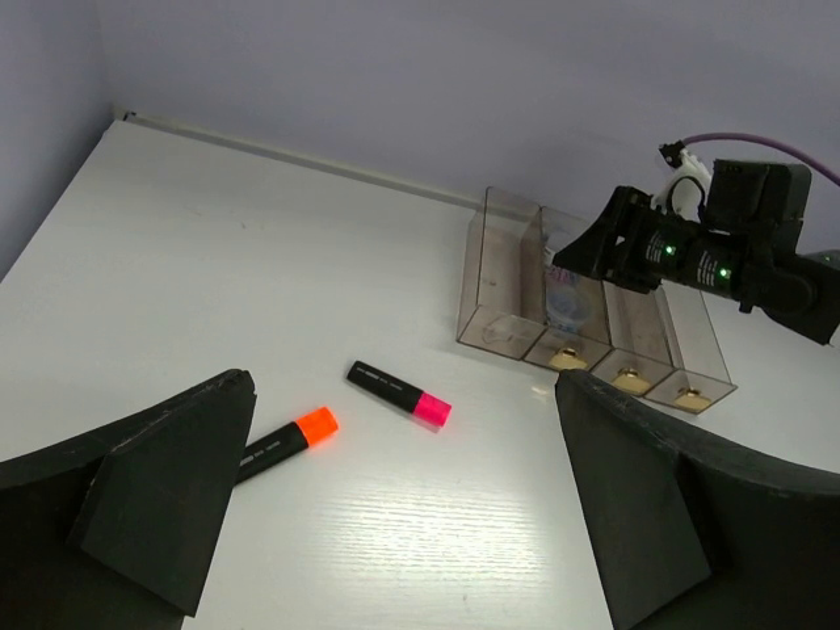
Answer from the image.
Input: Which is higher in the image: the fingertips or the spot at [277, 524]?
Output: The fingertips.
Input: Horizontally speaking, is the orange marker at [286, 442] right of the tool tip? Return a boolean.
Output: False
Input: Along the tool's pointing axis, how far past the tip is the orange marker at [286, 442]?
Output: 110 mm.
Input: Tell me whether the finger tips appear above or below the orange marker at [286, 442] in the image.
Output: Above.
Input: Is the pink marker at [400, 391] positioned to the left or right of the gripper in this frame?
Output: Left.
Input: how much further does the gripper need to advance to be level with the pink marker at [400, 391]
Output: 177 mm.
